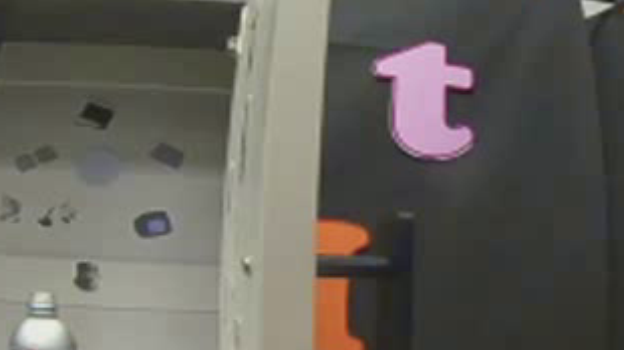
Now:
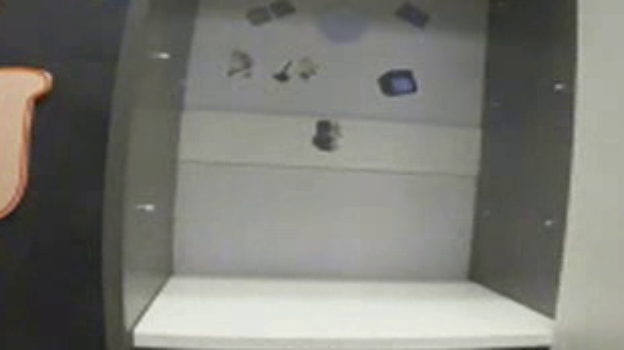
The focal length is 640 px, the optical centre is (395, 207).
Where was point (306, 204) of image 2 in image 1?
[71, 339]
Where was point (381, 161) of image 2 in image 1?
[136, 300]
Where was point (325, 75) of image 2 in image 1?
[83, 218]
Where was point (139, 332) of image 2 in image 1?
out of view
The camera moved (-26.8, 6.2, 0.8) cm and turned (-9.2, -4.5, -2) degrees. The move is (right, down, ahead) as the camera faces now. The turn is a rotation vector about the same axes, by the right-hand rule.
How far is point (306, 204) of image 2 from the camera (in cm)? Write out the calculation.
In image 1: (71, 339)
Lens distortion: too large to triangulate
Depth ≈ 82.5 cm
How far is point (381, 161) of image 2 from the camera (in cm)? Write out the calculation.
In image 1: (136, 300)
Lens distortion: too large to triangulate
Depth ≈ 84.4 cm
